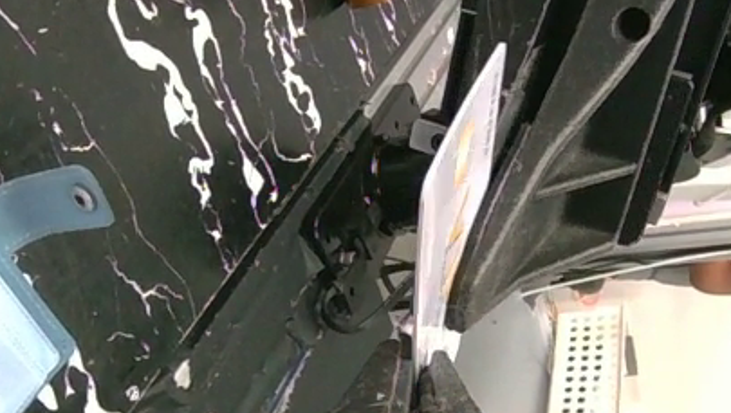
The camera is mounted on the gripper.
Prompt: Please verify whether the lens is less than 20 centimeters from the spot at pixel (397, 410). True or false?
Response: true

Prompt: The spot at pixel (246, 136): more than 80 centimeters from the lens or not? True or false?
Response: false

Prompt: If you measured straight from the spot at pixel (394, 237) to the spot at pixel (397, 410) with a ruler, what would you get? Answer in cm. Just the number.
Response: 43.5

